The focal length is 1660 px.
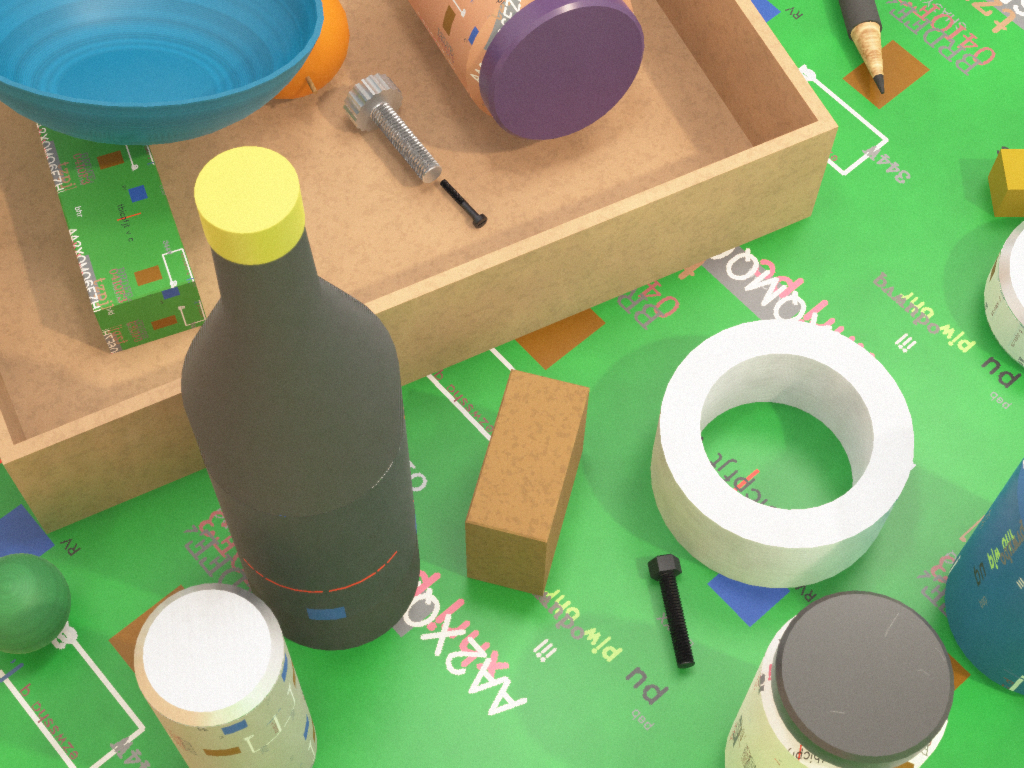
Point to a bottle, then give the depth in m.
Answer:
(299, 417), 0.545 m

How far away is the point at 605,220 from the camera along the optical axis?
74.1 cm

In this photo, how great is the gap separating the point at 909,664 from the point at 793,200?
0.952ft

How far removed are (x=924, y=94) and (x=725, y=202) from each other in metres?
0.161

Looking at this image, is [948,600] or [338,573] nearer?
[338,573]

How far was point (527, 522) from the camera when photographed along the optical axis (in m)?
0.684

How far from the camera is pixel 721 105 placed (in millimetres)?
860

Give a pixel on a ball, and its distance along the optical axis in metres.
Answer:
(31, 603), 0.693 metres

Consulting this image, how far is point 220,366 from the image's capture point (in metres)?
0.540

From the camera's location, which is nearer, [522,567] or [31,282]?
[522,567]

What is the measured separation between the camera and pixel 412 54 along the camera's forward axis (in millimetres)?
873

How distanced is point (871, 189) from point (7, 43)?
427 mm

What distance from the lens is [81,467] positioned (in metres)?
0.713

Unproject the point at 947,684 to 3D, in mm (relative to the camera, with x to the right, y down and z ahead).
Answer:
(154, 106, 586)

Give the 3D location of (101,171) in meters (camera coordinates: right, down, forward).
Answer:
(-0.195, -0.101, 0.787)

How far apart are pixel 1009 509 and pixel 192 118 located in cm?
37.1

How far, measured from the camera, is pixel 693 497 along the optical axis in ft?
2.323

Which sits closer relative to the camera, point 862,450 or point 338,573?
point 338,573

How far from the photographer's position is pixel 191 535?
2.459ft
